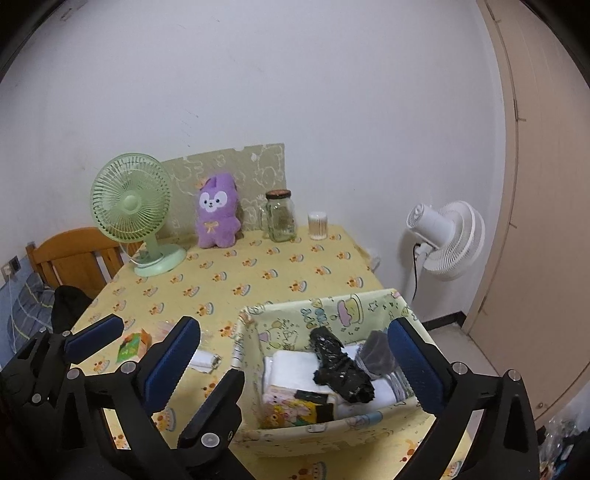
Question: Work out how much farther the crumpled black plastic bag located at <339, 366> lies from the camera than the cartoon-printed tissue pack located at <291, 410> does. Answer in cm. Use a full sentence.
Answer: The extra depth of the crumpled black plastic bag located at <339, 366> over the cartoon-printed tissue pack located at <291, 410> is 3.6 cm.

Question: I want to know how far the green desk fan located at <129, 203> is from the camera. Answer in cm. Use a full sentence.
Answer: From the lens, the green desk fan located at <129, 203> is about 40.5 cm away.

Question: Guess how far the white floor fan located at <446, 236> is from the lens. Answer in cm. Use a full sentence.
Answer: In this image, the depth of the white floor fan located at <446, 236> is roughly 62.3 cm.

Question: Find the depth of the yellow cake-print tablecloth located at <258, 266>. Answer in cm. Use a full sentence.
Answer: The depth of the yellow cake-print tablecloth located at <258, 266> is 54.9 cm.

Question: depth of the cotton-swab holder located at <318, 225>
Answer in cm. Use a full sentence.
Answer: From where the picture was taken, the cotton-swab holder located at <318, 225> is about 65.0 cm away.

